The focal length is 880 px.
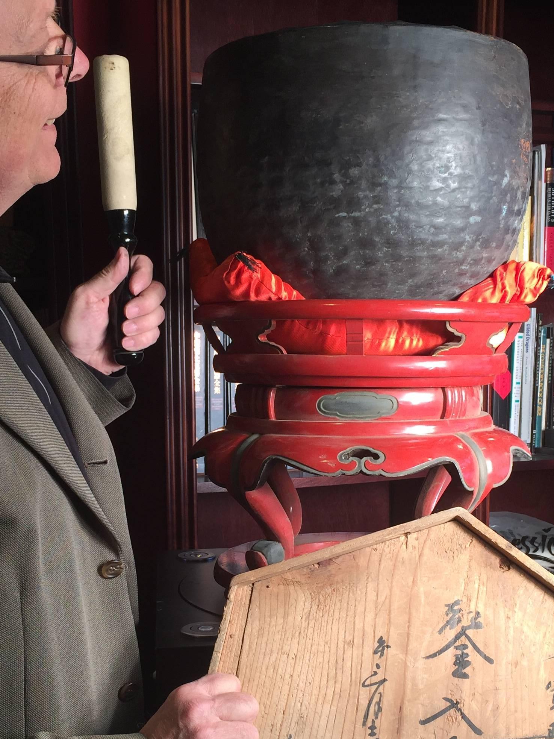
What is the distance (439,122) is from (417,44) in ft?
0.26

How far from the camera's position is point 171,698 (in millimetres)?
731

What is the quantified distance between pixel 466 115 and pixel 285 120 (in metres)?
0.18

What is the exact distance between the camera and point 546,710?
746 mm

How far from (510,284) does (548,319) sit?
1350mm

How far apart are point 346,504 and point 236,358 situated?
46.8 inches

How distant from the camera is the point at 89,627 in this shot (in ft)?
2.77

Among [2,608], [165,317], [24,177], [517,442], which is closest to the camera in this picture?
[2,608]

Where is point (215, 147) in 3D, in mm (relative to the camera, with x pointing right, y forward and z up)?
(-68, 1004, 244)

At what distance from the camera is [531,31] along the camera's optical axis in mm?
2250

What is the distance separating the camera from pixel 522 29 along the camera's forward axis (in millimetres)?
2240

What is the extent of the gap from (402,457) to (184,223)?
86 cm

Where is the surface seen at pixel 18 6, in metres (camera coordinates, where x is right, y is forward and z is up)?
(-0.24, 0.87, 0.34)

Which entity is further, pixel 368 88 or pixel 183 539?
pixel 183 539

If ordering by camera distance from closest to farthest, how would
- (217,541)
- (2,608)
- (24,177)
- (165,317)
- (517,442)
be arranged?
(2,608)
(24,177)
(517,442)
(165,317)
(217,541)

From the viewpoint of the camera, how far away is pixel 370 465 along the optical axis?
94cm

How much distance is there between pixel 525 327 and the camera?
2.08m

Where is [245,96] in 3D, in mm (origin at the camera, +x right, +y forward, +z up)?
(-33, 957, 285)

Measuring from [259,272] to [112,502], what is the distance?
0.31m

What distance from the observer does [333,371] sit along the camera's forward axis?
37.2 inches

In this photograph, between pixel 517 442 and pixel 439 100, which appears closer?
pixel 439 100

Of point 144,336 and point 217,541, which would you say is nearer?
point 144,336

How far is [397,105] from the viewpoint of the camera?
2.95ft
